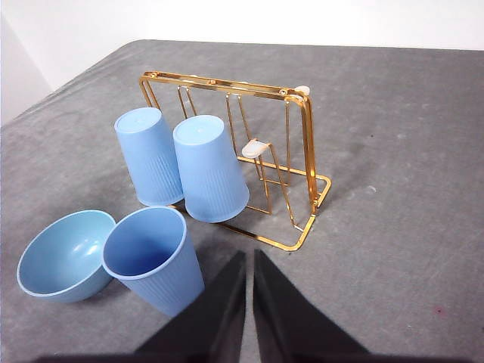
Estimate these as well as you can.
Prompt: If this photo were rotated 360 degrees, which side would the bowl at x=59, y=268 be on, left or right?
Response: Left.

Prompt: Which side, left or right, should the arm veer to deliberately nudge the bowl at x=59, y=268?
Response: Left.

